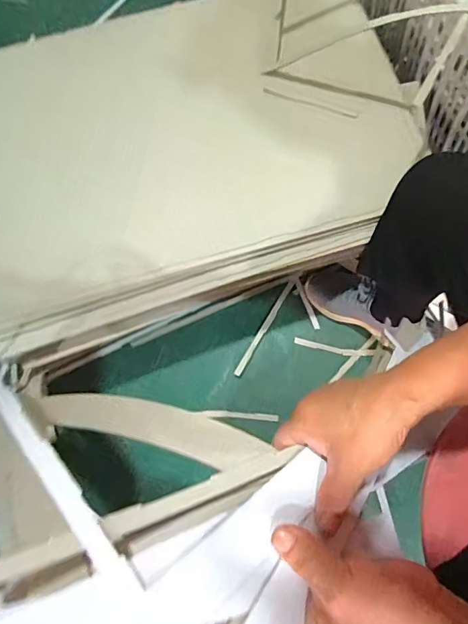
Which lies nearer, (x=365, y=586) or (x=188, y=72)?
(x=365, y=586)

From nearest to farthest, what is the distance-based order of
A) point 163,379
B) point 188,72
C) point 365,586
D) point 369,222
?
point 365,586, point 369,222, point 188,72, point 163,379

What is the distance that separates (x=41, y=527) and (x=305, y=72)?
90.5 cm

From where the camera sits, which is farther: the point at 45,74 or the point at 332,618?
the point at 45,74

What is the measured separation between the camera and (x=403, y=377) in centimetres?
32.3

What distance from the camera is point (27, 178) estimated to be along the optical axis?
82.8 cm

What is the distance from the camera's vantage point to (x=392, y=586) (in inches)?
10.82

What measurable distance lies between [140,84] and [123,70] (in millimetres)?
35

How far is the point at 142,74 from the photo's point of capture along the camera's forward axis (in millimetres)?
796

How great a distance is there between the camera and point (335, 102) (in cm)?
76.0

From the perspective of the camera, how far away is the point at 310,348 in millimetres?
915

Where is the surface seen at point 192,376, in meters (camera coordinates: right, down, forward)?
(-0.074, 0.125, 0.938)

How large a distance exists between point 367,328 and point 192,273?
37.3cm

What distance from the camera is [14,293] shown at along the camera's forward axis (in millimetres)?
737

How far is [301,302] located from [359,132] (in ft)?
1.131

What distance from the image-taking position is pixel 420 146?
737mm

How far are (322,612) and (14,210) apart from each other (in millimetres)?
762

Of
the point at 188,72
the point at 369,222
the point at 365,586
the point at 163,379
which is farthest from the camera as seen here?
the point at 163,379

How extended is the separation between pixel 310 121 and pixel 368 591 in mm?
703

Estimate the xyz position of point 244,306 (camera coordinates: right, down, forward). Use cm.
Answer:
(2.8, -1.3, 98.4)

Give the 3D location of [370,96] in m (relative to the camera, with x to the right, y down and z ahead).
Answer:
(0.238, -0.374, 0.773)

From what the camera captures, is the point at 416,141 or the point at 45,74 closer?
the point at 416,141

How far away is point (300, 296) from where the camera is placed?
0.947 meters
